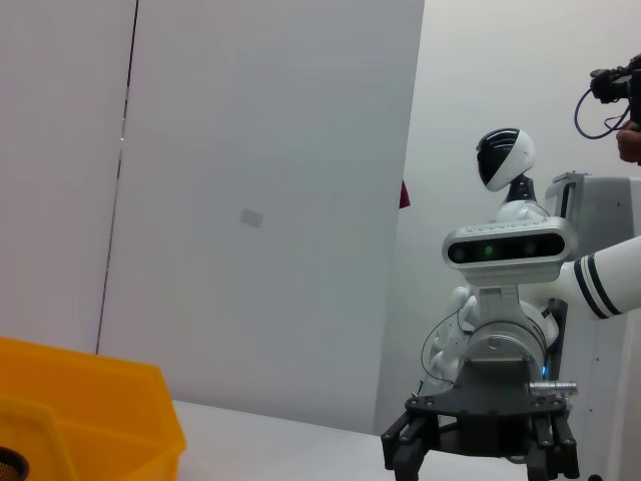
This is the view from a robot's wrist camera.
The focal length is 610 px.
Input: Estimate depth: the point at <372, 55>. I need it in meters.
Output: About 0.85m.
Input: From this vantage point, how far off is the point at <540, 21> (meters)?
Output: About 2.46m.
Input: Based on this photo, what's the distance between the point at <372, 55> and the point at <491, 27> (meters)?
Output: About 1.82m.
Input: Say whether the point at <513, 172> is located less than 1m from the camera that shot this.
Output: No.
Input: closer one? the point at <223, 385> / the point at <491, 27>
Output: The point at <223, 385>.
Input: Measure the straight-line distance from the point at <540, 21> to the point at <223, 385>. I need it in meters.
Output: About 2.19m.
Input: Estimate the true distance between the point at <513, 172> and the point at <307, 170>. I need it in meters.
Output: About 1.46m.
Input: Which of the point at <307, 170> and the point at <586, 233> is at the greater distance from the camera?
Output: The point at <586, 233>.
